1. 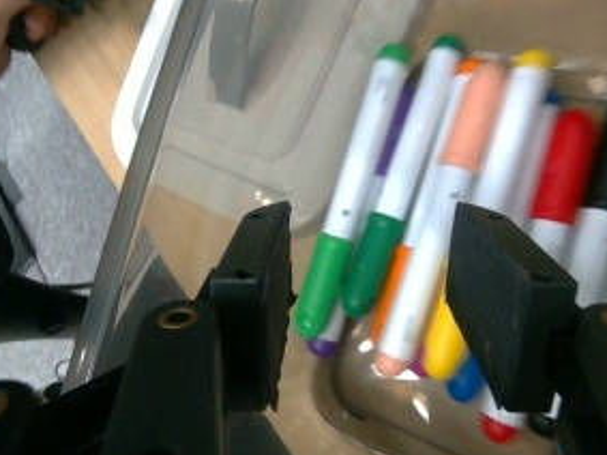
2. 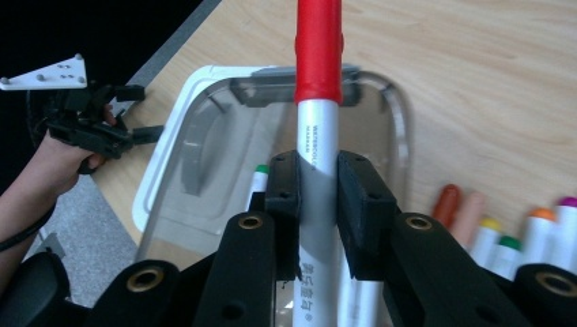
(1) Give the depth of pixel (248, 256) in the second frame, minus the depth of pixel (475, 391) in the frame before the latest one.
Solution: -12.6 cm
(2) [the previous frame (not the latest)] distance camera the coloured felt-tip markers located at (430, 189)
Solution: 19.9 cm
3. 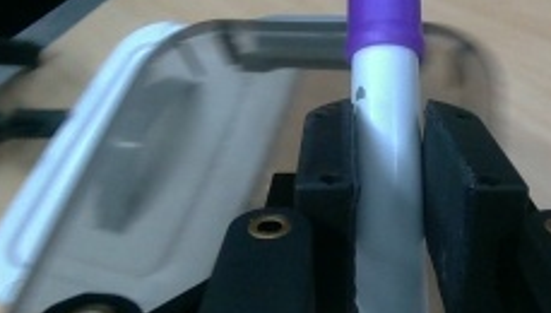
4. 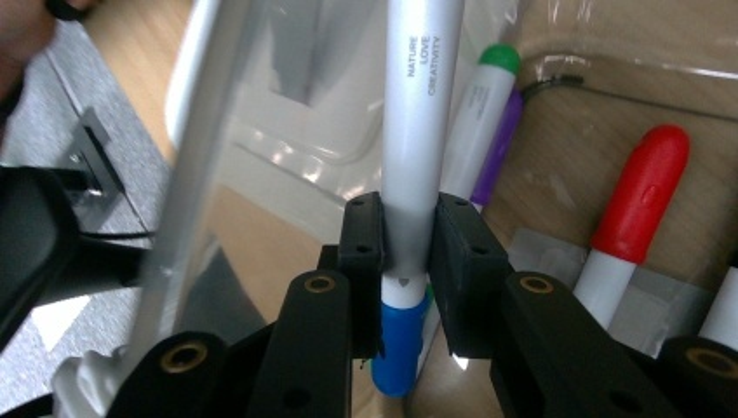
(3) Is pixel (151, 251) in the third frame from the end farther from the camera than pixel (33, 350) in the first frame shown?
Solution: nope
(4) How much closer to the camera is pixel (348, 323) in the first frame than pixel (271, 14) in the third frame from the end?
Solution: 20.0 cm
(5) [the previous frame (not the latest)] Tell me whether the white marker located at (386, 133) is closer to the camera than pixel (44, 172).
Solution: yep
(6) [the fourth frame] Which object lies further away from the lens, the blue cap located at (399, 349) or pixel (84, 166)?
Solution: pixel (84, 166)
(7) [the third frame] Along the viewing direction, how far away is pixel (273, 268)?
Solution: 6.7 cm
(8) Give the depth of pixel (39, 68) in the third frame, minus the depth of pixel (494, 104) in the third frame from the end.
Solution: 21.0 cm
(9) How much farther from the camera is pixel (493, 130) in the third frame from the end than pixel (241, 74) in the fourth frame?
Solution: 6.0 cm
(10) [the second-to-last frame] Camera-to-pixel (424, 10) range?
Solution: 39.1 cm
